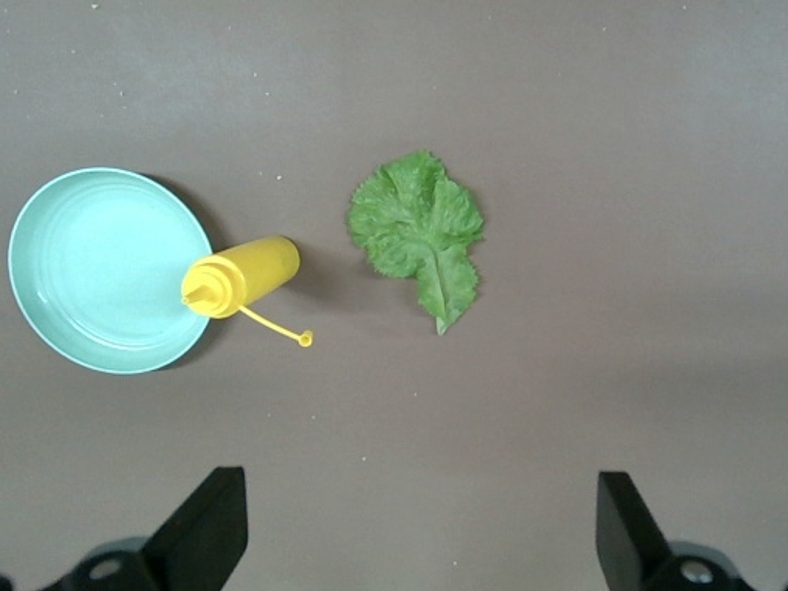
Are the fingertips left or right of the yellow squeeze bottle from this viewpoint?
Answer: right
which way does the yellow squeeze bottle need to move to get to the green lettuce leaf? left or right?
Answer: right
